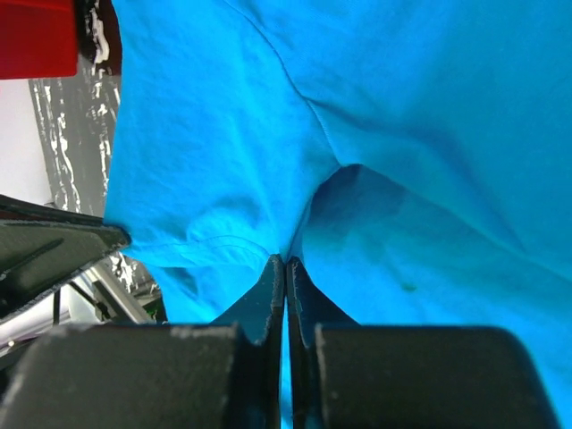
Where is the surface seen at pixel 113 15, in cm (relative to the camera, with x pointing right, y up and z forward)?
(-13.7, 15.8, 27.0)

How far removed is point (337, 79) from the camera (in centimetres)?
15.1

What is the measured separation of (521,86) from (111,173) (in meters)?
0.220

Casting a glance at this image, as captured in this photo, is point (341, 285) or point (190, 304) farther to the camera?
point (190, 304)

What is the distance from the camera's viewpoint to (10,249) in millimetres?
199

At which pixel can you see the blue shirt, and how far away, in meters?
(401, 108), 0.136 meters

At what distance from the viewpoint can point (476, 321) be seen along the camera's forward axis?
0.474 ft

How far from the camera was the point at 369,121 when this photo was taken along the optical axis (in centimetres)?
14.6

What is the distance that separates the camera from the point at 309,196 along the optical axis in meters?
0.165

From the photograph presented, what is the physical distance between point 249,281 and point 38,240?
5.11 inches

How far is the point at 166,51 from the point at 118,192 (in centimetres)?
9.1

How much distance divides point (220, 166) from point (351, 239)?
87 mm

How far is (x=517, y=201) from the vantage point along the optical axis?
0.391 ft

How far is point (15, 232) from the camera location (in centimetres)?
19.7

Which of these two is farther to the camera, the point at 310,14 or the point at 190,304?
the point at 190,304

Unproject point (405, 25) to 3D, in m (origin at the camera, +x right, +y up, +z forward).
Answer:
(0.042, 0.070, 0.127)

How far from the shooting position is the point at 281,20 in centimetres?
15.8
